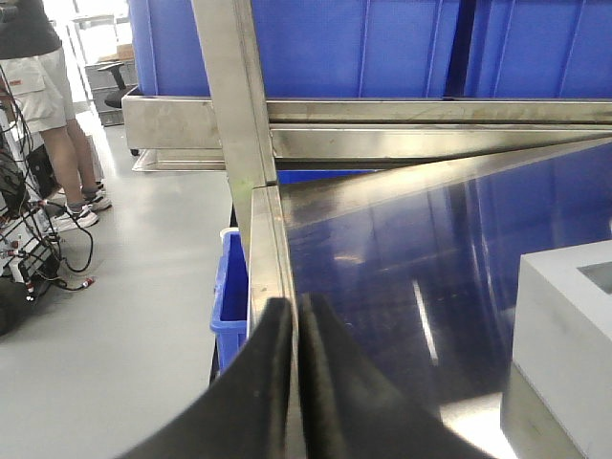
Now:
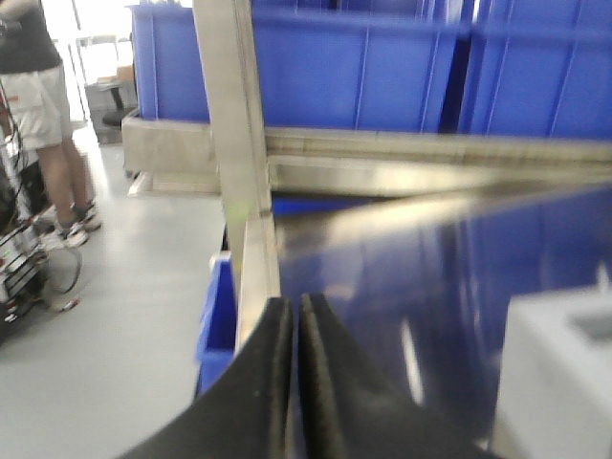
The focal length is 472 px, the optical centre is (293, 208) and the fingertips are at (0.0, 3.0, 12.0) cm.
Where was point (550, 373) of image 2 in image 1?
[565, 323]
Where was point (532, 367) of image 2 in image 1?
[546, 319]
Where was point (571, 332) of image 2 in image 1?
[584, 283]
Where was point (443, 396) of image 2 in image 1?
[457, 351]
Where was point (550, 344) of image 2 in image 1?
[563, 295]
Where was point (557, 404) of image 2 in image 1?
[572, 353]
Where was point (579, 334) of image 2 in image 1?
[594, 284]
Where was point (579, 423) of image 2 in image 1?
[596, 370]
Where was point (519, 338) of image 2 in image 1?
[531, 292]
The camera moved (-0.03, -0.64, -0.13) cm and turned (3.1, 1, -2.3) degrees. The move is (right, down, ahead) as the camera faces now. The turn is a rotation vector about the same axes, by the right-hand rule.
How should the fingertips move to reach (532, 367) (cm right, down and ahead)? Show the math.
Same point in image 1: (546, 319)
Lens distortion: small, but the point shifts too little to triangulate reliably
Depth: about 26.0 cm
Right of the camera: about 13.0 cm
Down from the camera: about 8.7 cm
Offset = (right, down, depth) - fingertips = (13.0, 8.7, 26.0) - (0.0, 3.0, 12.0) = (13.0, 5.7, 14.0) cm
Between the fingers? no
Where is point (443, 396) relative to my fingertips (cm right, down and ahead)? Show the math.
Same point in image 1: (457, 351)
Lens distortion: small, but the point shifts too little to triangulate reliably
Depth: about 31.9 cm
Right of the camera: about 10.0 cm
Down from the camera: about 12.6 cm
Offset = (right, down, depth) - fingertips = (10.0, 12.6, 31.9) - (0.0, 3.0, 12.0) = (10.0, 9.6, 19.9) cm
Between the fingers? no
